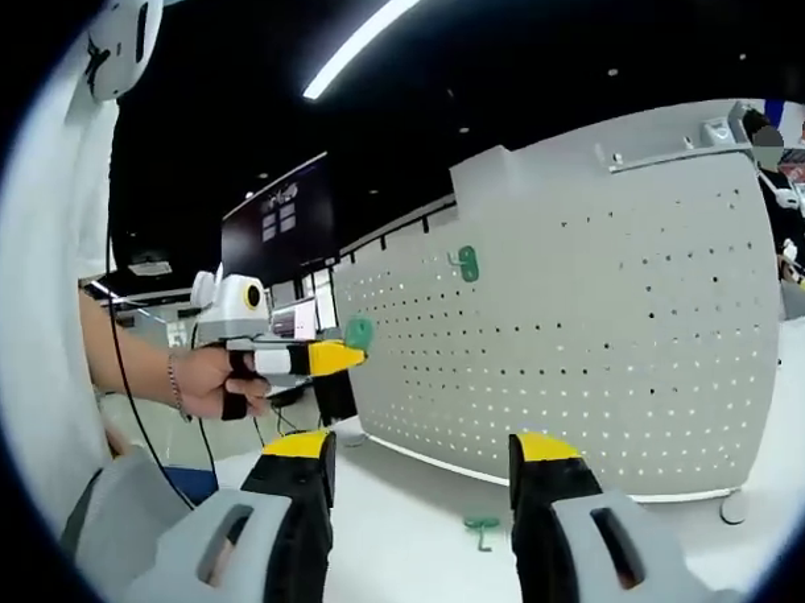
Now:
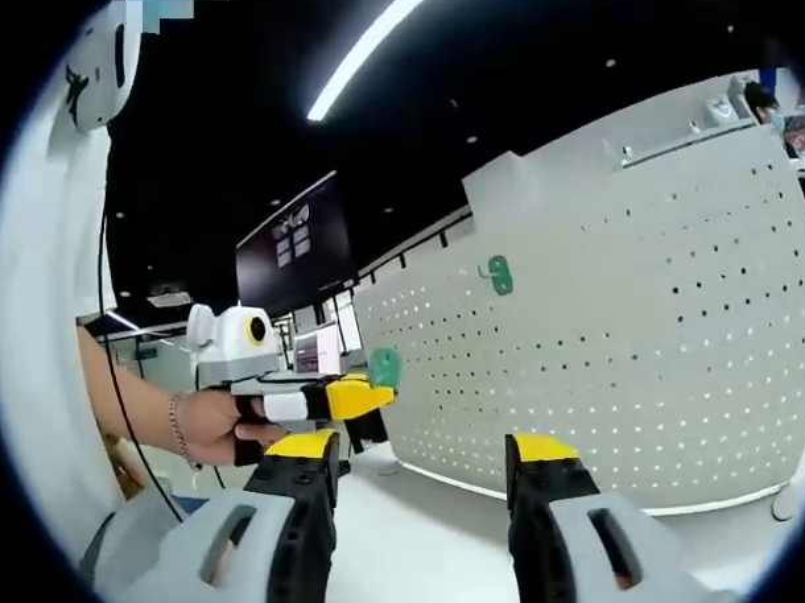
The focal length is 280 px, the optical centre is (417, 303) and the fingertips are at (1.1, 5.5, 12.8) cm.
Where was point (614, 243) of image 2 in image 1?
[589, 241]
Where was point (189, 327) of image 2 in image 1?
[193, 291]
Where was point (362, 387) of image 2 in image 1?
[338, 348]
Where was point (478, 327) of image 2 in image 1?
[446, 310]
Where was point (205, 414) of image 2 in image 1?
[200, 369]
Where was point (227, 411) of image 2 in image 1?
[221, 365]
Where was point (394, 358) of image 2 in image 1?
[368, 328]
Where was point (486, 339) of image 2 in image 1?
[453, 321]
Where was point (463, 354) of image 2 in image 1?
[431, 333]
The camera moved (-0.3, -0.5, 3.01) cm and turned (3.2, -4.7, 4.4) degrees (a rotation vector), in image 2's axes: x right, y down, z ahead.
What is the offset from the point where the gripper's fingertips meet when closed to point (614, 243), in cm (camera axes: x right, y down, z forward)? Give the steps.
Match in image 1: (589, 241)
Lens distortion: too large to triangulate
Estimated depth ≈ 20.4 cm
Right of the camera ≈ 17.9 cm
Down from the camera ≈ -5.5 cm
From the fingertips = (right, down, depth) - fingertips = (17.9, -5.5, 20.4) - (1.1, 5.5, 12.8) = (16.8, -11.0, 7.6) cm
Between the fingers? no
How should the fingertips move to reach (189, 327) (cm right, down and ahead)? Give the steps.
Match in image 1: (193, 291)
Lens distortion: too large to triangulate
Estimated depth ≈ 18.6 cm
Right of the camera ≈ -20.3 cm
Down from the camera ≈ 2.1 cm
From the fingertips = (right, down, depth) - fingertips = (-20.3, 2.1, 18.6) - (1.1, 5.5, 12.8) = (-21.4, -3.4, 5.8) cm
Between the fingers? no
